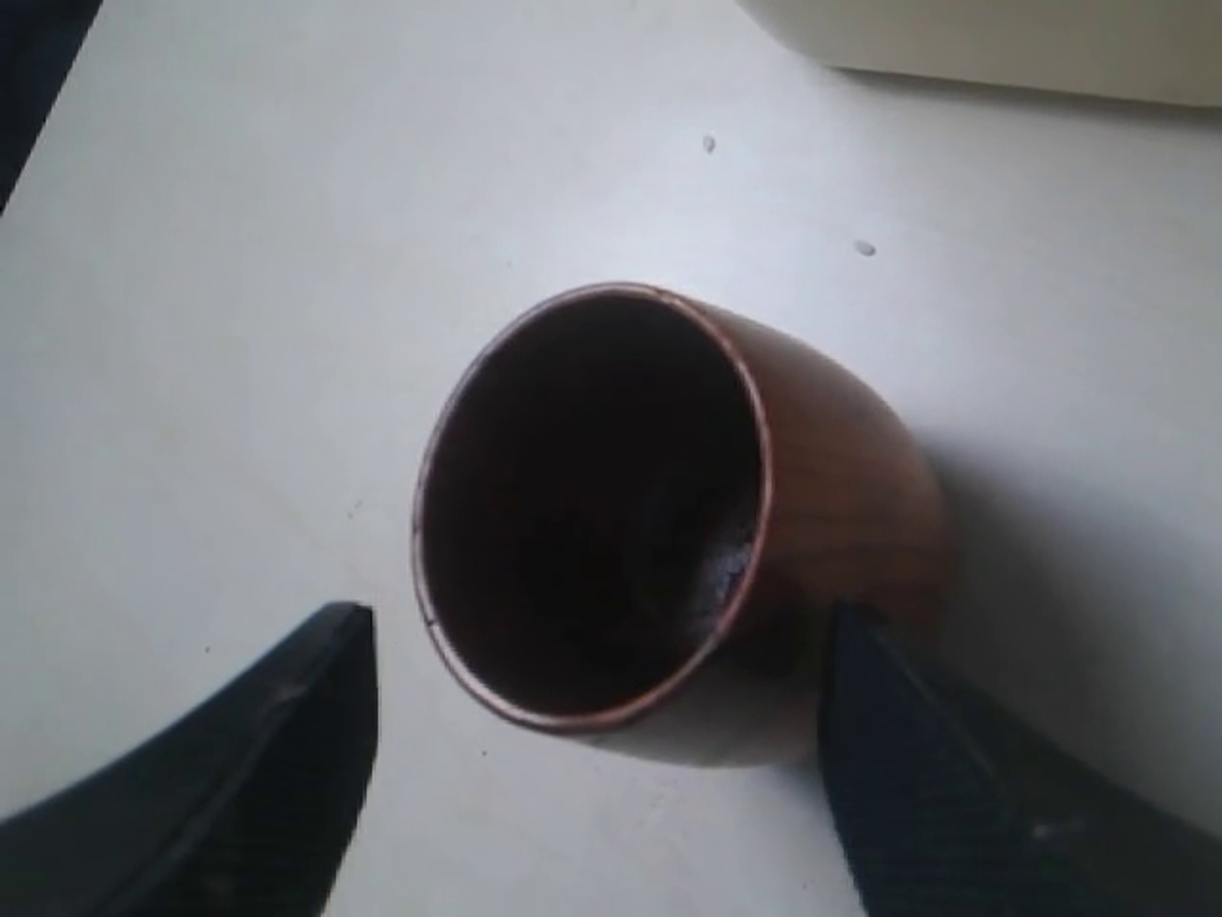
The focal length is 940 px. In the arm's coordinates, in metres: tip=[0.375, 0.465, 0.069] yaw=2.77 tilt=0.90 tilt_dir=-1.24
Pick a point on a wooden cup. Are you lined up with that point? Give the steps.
Wooden cup: at (659, 486)
Going straight down, the gripper lands at: (622, 669)
Error right in the picture ~ -0.033 m (as if seen from straight overhead; perspective puts the point's pixel right of the landing spot)
Error up in the picture ~ 0.039 m
Picture right, in the arm's axes = (cos(yaw), sin(yaw)) = (cos(2.77), sin(2.77)) = (-0.932, 0.363)
Picture up, in the arm's axes = (-sin(yaw), cos(yaw)) = (-0.363, -0.932)
Move = error right * picture right + error up * picture up = -0.033 * (-0.932, 0.363) + 0.039 * (-0.363, -0.932) = (0.017, -0.048) m
Goal = tip + move = (0.375, 0.465) + (0.017, -0.048) = (0.392, 0.417) m
Length of the move = sqrt(0.017**2 + (-0.048)**2) = 0.051 m
Lined up (within 0.02 m)? 0.051 >= 0.02, so no
